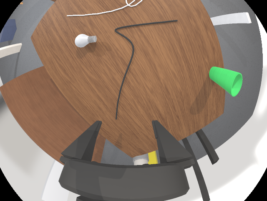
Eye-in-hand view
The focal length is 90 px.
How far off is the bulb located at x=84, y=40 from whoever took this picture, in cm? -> Around 15.9 cm.
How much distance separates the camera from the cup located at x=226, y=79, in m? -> Around 0.146 m.
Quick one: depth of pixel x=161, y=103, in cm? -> Around 27.6 cm.
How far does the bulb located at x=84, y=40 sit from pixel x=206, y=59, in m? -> Around 0.335 m.
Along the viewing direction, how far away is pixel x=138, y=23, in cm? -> Around 16.7 cm.
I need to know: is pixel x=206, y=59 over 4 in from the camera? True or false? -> True.
